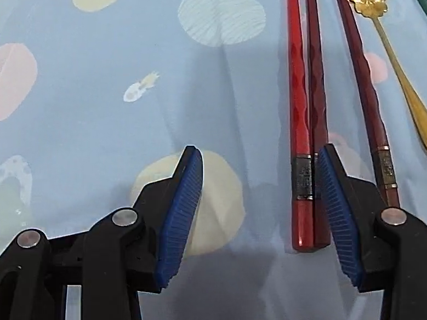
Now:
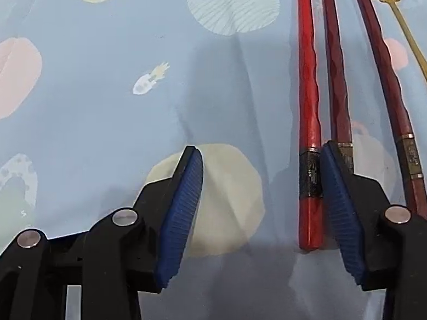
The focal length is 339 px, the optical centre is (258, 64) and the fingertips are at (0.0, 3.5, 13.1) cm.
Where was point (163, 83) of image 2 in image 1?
[152, 91]
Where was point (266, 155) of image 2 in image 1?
[247, 161]
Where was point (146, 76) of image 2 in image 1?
[136, 85]
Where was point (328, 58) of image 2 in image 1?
[309, 72]
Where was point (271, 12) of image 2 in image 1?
[257, 24]
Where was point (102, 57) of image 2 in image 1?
[95, 65]
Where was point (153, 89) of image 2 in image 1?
[143, 97]
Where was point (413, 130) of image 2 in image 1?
[388, 142]
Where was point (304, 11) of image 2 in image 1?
[293, 23]
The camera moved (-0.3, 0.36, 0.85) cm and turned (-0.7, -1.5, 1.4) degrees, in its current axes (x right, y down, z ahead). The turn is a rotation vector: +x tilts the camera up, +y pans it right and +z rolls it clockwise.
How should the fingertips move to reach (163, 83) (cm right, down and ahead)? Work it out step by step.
Same point in image 1: (152, 91)
Lens distortion: small
Without the rotation = (152, 91) rotated by (0.7, 1.5, -1.4) degrees = (162, 89)
Parallax in y = 89 - 83 = 6 px, too small to triangulate
Depth ≈ 14.6 cm
Right of the camera = (x - centre x) · depth / focal length = (163 - 258) · 14.6 / 339 = -4.1 cm
Down from the camera = (y - centre y) · depth / focal length = (83 - 64) · 14.6 / 339 = 0.8 cm
Offset = (right, down, depth) - fingertips = (-4.1, 0.8, 14.6) - (0.0, 3.5, 13.1) = (-4.1, -2.7, 1.5) cm
Between the fingers? no
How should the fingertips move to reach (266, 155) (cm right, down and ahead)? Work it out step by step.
Same point in image 1: (247, 161)
Lens distortion: small
Without the rotation = (247, 161) rotated by (0.7, 1.5, -1.4) degrees = (258, 157)
Parallax in x = 258 - 266 = -8 px, too small to triangulate
Depth ≈ 13.1 cm
Right of the camera = (x - centre x) · depth / focal length = (266 - 258) · 13.1 / 339 = 0.3 cm
Down from the camera = (y - centre y) · depth / focal length = (155 - 64) · 13.1 / 339 = 3.5 cm
Offset = (right, down, depth) - fingertips = (0.3, 3.5, 13.1) - (0.0, 3.5, 13.1) = (0.3, 0.0, 0.0) cm
Between the fingers? yes
